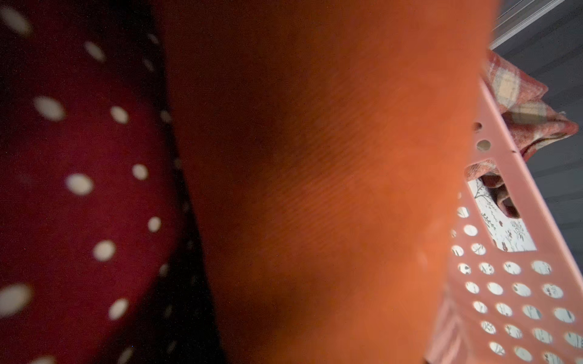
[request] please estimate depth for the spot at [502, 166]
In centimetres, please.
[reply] 15.3 centimetres
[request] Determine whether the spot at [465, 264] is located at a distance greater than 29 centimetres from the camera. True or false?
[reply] False
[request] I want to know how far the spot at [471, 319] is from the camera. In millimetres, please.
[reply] 180 millimetres
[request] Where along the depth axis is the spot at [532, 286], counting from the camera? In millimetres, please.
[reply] 147 millimetres
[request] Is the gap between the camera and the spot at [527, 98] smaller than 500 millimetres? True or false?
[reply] True
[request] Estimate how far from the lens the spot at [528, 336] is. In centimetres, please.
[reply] 15.3 centimetres
